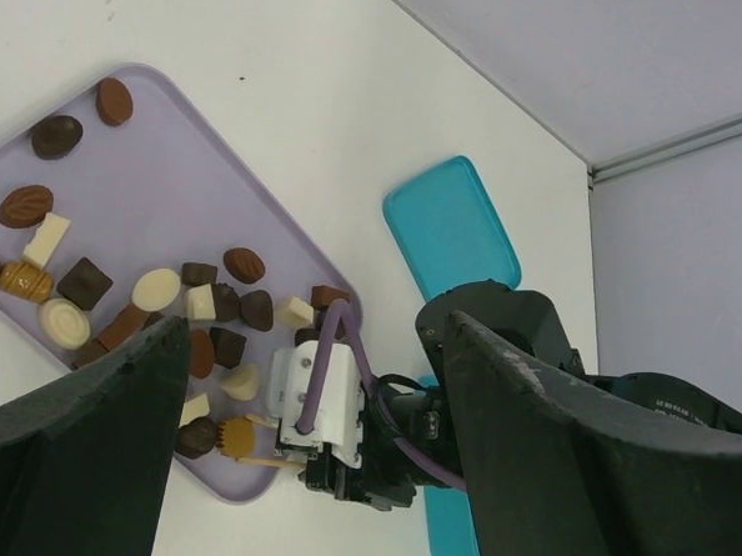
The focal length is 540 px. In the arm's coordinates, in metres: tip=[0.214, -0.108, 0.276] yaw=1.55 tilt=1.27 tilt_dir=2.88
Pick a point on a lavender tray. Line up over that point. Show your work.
Lavender tray: pixel (164, 200)
Going straight down, the gripper lands at: (68, 387)
Offset right in the picture: about 0.052 m
Offset up in the picture: about 0.144 m
Picture right, in the arm's axes = (cos(yaw), sin(yaw)) = (cos(1.55), sin(1.55)) = (0.021, 1.000)
Picture up, in the arm's axes = (-sin(yaw), cos(yaw)) = (-1.000, 0.021)
Move = offset right * picture right + offset up * picture up = 0.052 * (0.021, 1.000) + 0.144 * (-1.000, 0.021) = (-0.143, 0.055) m
Target = tip + move = (0.214, -0.108) + (-0.143, 0.055) = (0.071, -0.053) m
Distance to move = sqrt((-0.143)^2 + 0.055^2) = 0.153 m
Lined up to begin with (within 0.02 m)? 0.153 >= 0.02, so no
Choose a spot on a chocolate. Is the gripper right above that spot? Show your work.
Chocolate: pixel (83, 286)
Going straight down, the gripper lands at: (68, 387)
Offset right in the picture: about -0.003 m
Offset up in the picture: about 0.063 m
Picture right, in the arm's axes = (cos(yaw), sin(yaw)) = (cos(1.55), sin(1.55)) = (0.021, 1.000)
Picture up, in the arm's axes = (-sin(yaw), cos(yaw)) = (-1.000, 0.021)
Move = offset right * picture right + offset up * picture up = -0.003 * (0.021, 1.000) + 0.063 * (-1.000, 0.021) = (-0.063, -0.002) m
Target = tip + move = (0.214, -0.108) + (-0.063, -0.002) = (0.151, -0.110) m
Distance to move = sqrt((-0.063)^2 + (-0.002)^2) = 0.063 m
Lined up (within 0.02 m)? 0.063 >= 0.02, so no
